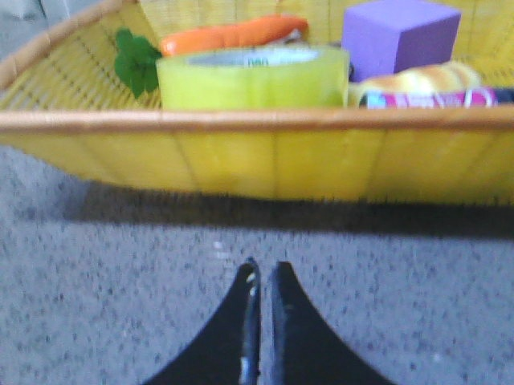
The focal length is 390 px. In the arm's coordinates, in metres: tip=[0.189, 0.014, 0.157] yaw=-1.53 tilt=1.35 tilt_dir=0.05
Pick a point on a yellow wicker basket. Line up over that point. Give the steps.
Yellow wicker basket: pixel (68, 112)
Going straight down, the gripper lands at: (270, 383)
Offset right in the picture ~ -0.080 m
Offset up in the picture ~ 0.080 m
Picture right, in the arm's axes = (cos(yaw), sin(yaw)) = (cos(-1.53), sin(-1.53)) = (0.041, -0.999)
Picture up, in the arm's axes = (-sin(yaw), cos(yaw)) = (0.999, 0.041)
Move = offset right * picture right + offset up * picture up = -0.080 * (0.041, -0.999) + 0.080 * (0.999, 0.041) = (0.077, 0.083) m
Target = tip + move = (0.189, 0.014) + (0.077, 0.083) = (0.266, 0.097) m
Distance to move = sqrt(0.077**2 + 0.083**2) = 0.113 m
Lined up to begin with (within 0.02 m)? 0.113 >= 0.02, so no
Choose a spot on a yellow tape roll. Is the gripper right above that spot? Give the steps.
Yellow tape roll: pixel (299, 76)
Going straight down, the gripper lands at: (270, 383)
Offset right in the picture ~ 0.022 m
Offset up in the picture ~ 0.109 m
Picture right, in the arm's axes = (cos(yaw), sin(yaw)) = (cos(-1.53), sin(-1.53)) = (0.041, -0.999)
Picture up, in the arm's axes = (-sin(yaw), cos(yaw)) = (0.999, 0.041)
Move = offset right * picture right + offset up * picture up = 0.022 * (0.041, -0.999) + 0.109 * (0.999, 0.041) = (0.110, -0.018) m
Target = tip + move = (0.189, 0.014) + (0.110, -0.018) = (0.299, -0.004) m
Distance to move = sqrt(0.110**2 + (-0.018)**2) = 0.111 m
Lined up (within 0.02 m)? 0.111 >= 0.02, so no
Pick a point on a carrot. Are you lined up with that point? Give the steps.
Carrot: pixel (265, 30)
Going straight down, the gripper lands at: (270, 383)
Offset right in the picture ~ 0.011 m
Offset up in the picture ~ 0.299 m
Picture right, in the arm's axes = (cos(yaw), sin(yaw)) = (cos(-1.53), sin(-1.53)) = (0.041, -0.999)
Picture up, in the arm's axes = (-sin(yaw), cos(yaw)) = (0.999, 0.041)
Move = offset right * picture right + offset up * picture up = 0.011 * (0.041, -0.999) + 0.299 * (0.999, 0.041) = (0.299, 0.001) m
Target = tip + move = (0.189, 0.014) + (0.299, 0.001) = (0.488, 0.015) m
Distance to move = sqrt(0.299**2 + 0.001**2) = 0.299 m
Lined up (within 0.02 m)? 0.299 >= 0.02, so no
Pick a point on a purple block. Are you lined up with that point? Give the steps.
Purple block: pixel (391, 36)
Going straight down, the gripper lands at: (270, 383)
Offset right in the picture ~ 0.097 m
Offset up in the picture ~ 0.206 m
Picture right, in the arm's axes = (cos(yaw), sin(yaw)) = (cos(-1.53), sin(-1.53)) = (0.041, -0.999)
Picture up, in the arm's axes = (-sin(yaw), cos(yaw)) = (0.999, 0.041)
Move = offset right * picture right + offset up * picture up = 0.097 * (0.041, -0.999) + 0.206 * (0.999, 0.041) = (0.210, -0.088) m
Target = tip + move = (0.189, 0.014) + (0.210, -0.088) = (0.399, -0.074) m
Distance to move = sqrt(0.210**2 + (-0.088)**2) = 0.228 m
Lined up (within 0.02 m)? 0.228 >= 0.02, so no
